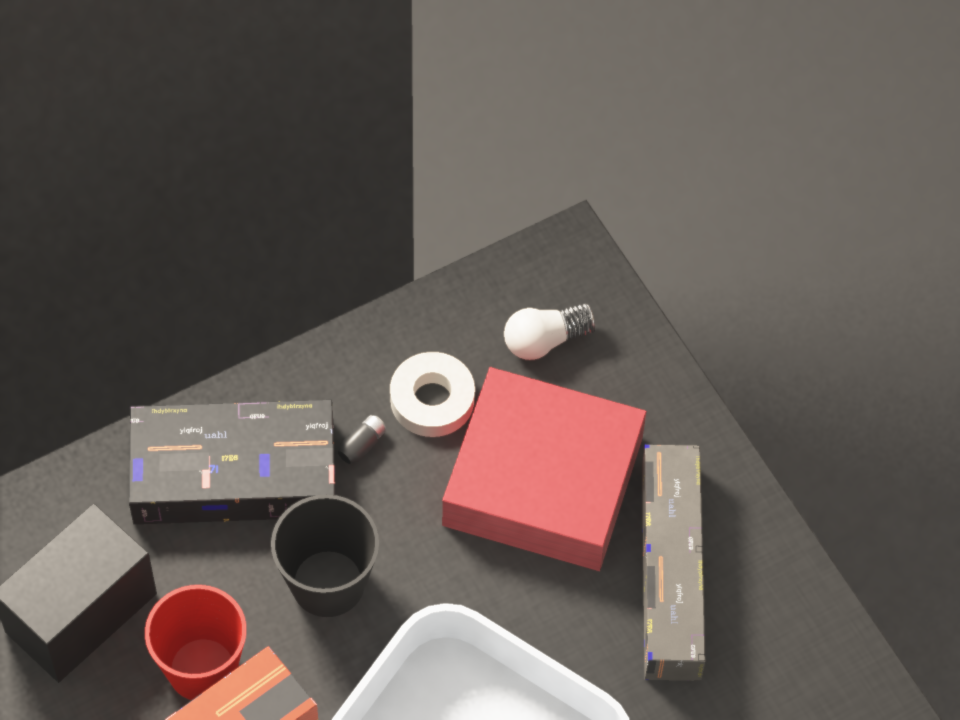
The distance from the camera to the cup near (196, 637) comes out to 7ft.
The box near (543, 468) has a depth from the camera of 7ft.
Of the spot at pixel (942, 614) and the spot at pixel (886, 718), the shallower in depth is the spot at pixel (886, 718).
The distance from the camera to the bulb near (545, 329) is 8ft.
Weighing the spot at pixel (498, 524) against the spot at pixel (710, 360) for camera distance, the nearer is the spot at pixel (498, 524).
